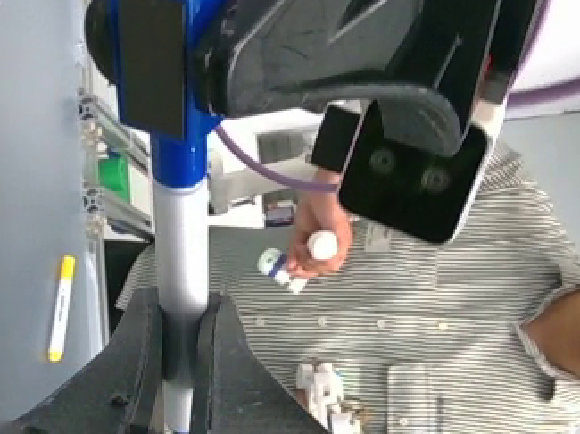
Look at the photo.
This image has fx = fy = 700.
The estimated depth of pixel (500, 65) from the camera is nineteen centimetres.
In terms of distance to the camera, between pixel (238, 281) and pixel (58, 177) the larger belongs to pixel (238, 281).
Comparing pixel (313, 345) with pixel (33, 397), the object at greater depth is pixel (313, 345).
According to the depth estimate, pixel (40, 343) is sixty-seven centimetres from the camera.
